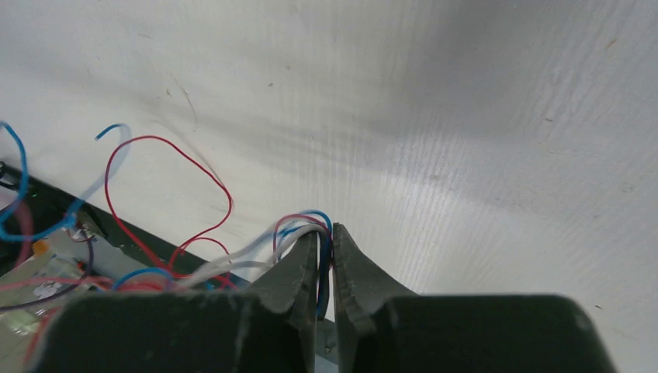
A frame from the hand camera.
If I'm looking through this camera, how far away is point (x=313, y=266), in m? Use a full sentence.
The z-distance from the camera to point (x=313, y=266) is 0.096 m.
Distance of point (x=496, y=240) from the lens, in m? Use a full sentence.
The distance from the camera to point (x=496, y=240) comes out to 0.180 m.
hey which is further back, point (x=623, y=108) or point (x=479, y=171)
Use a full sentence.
Of the pair point (x=623, y=108) and point (x=479, y=171), the one farther out is point (x=479, y=171).
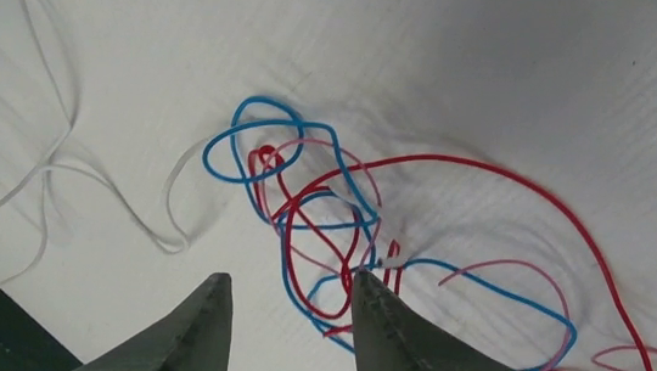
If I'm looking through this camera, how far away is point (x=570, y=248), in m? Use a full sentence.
The z-distance from the camera to point (x=570, y=248) is 0.171 m.
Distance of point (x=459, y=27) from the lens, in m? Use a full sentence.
The distance from the camera to point (x=459, y=27) comes out to 0.155 m.
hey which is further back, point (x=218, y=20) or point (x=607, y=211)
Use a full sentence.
Of the pair point (x=218, y=20) and point (x=607, y=211), the one farther out is point (x=218, y=20).
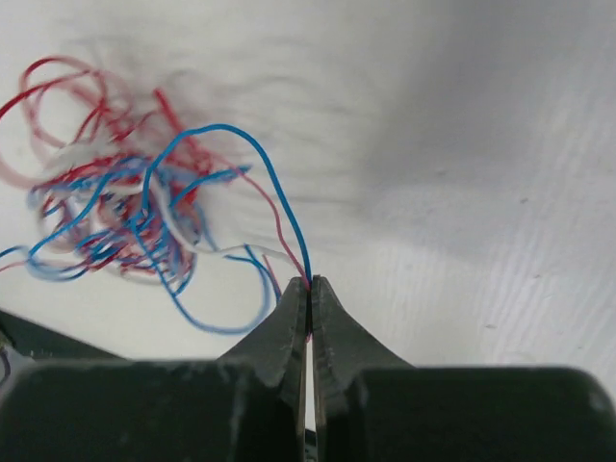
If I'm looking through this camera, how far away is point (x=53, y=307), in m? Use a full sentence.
The z-distance from the camera to point (x=53, y=307) is 0.401 m.
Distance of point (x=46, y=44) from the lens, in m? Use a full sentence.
The distance from the camera to point (x=46, y=44) comes out to 0.189 m.
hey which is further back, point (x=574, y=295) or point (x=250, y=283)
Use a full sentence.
Of the pair point (x=574, y=295) and point (x=250, y=283), the one farther out is point (x=250, y=283).
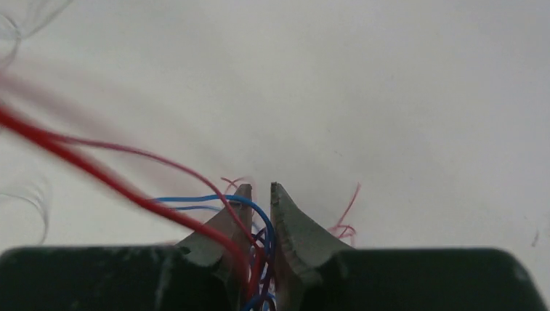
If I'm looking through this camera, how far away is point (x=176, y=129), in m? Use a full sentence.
The z-distance from the camera to point (x=176, y=129) is 0.270 m.
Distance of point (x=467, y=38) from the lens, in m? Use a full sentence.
The distance from the camera to point (x=467, y=38) comes out to 0.280 m.
